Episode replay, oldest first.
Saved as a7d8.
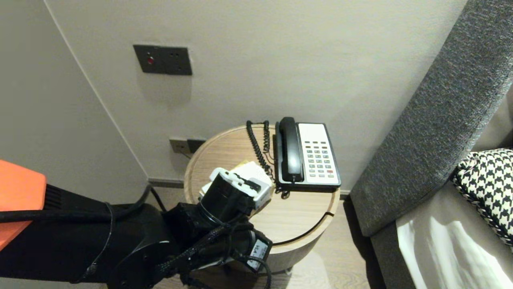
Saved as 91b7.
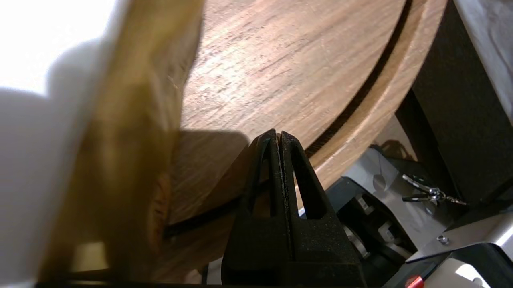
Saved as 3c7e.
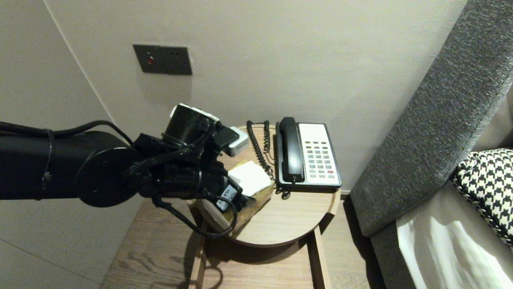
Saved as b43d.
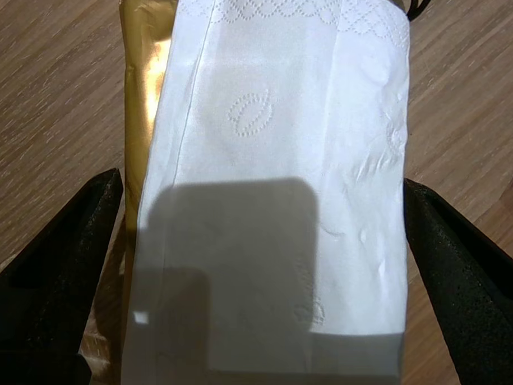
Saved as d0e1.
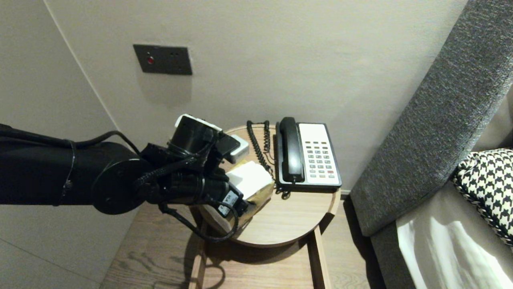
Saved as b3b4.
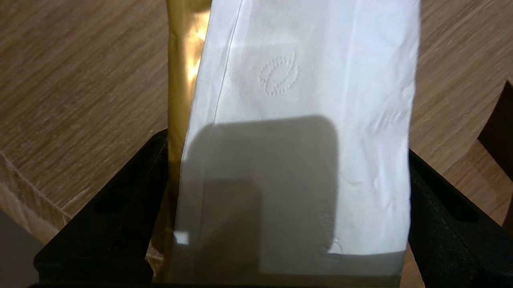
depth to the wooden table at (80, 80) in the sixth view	161 mm
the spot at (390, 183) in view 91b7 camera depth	479 mm
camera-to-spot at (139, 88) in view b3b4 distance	161 mm
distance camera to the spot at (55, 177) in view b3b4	162 mm
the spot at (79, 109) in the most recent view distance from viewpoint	161 mm
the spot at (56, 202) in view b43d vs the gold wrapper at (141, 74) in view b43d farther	the spot at (56, 202) in view b43d
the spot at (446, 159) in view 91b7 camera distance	637 mm
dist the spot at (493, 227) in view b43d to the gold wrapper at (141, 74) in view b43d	297 mm
